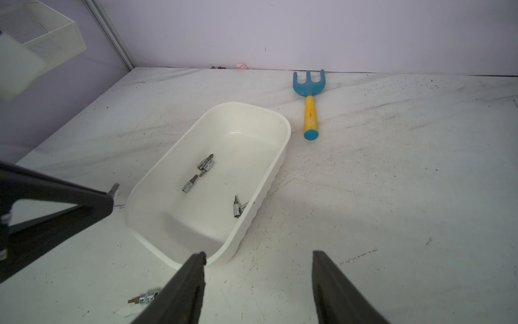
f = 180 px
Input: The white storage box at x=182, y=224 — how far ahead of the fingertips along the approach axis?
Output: 144 millimeters
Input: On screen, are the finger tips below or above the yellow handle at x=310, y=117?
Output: below
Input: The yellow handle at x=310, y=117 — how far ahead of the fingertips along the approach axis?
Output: 276 millimeters
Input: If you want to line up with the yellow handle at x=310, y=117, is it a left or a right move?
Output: right
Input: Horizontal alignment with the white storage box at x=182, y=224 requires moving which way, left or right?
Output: left
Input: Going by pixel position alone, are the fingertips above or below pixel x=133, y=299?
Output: above
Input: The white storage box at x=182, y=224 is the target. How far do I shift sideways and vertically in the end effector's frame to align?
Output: left 115 millimeters and down 121 millimeters
